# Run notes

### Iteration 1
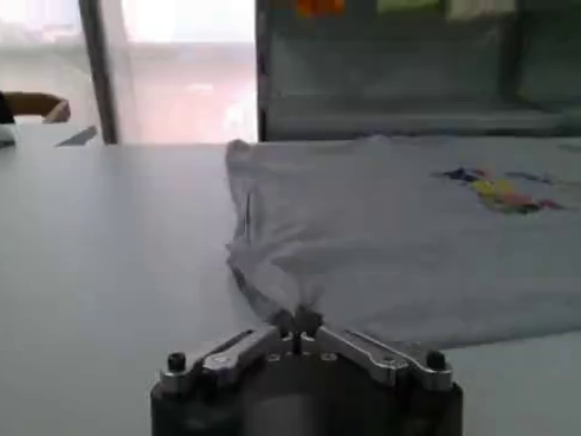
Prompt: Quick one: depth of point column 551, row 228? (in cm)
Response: 37.2 centimeters.


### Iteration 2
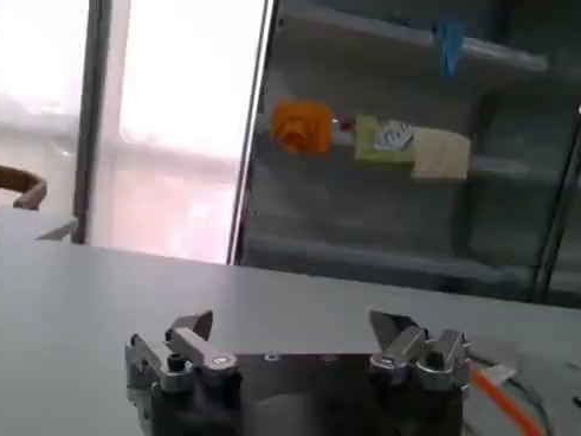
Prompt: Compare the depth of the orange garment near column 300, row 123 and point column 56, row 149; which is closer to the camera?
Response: The orange garment near column 300, row 123.

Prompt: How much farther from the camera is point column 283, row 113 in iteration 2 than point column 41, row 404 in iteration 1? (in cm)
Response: 95.5 centimeters.

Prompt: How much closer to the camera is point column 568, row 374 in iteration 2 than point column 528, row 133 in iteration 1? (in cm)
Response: 80.4 centimeters.

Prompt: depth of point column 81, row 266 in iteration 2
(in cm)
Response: 54.8 centimeters.

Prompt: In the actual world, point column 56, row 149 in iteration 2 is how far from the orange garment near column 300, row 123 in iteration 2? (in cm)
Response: 119.7 centimeters.

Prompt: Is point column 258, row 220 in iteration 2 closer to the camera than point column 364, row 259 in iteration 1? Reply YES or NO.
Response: NO.

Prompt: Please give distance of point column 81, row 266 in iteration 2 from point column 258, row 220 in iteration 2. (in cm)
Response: 90.6 centimeters.

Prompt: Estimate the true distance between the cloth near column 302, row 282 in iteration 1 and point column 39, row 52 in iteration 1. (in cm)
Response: 186.6 centimeters.

